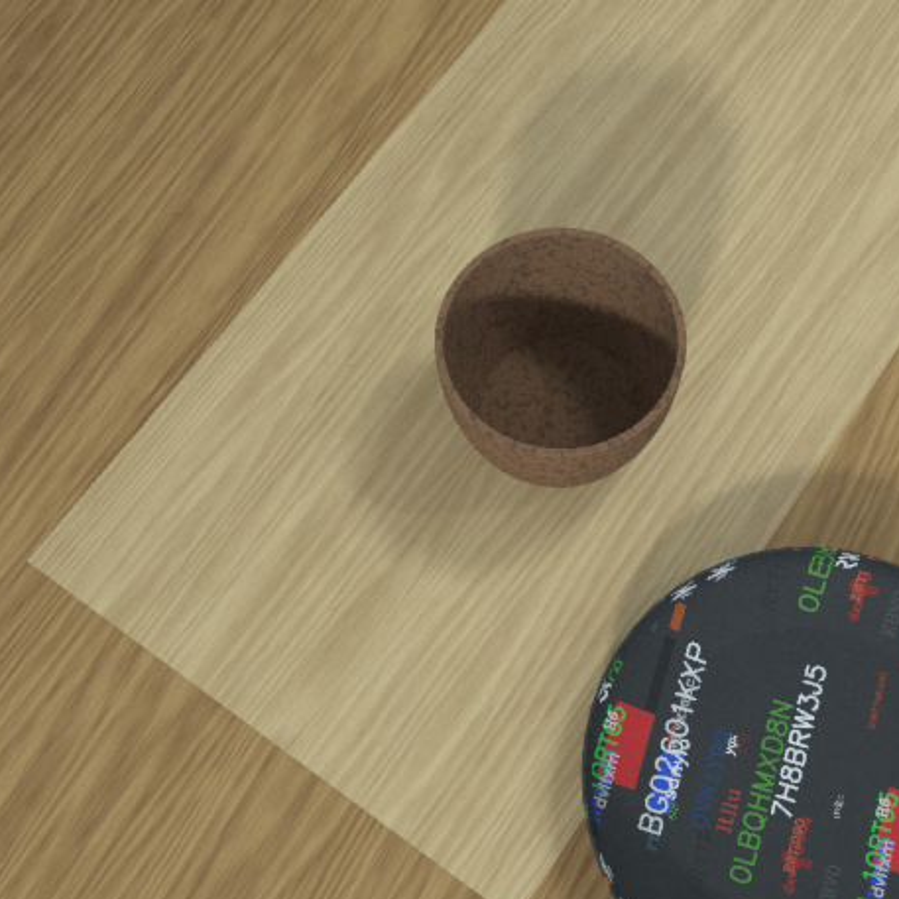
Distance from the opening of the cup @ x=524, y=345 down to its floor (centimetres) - 6 centimeters
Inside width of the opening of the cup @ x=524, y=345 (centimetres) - 7 centimeters
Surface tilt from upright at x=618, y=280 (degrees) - 5°
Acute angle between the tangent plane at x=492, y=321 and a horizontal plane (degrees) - 77°
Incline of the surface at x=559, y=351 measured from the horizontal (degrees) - 0°
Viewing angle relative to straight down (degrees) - 21°
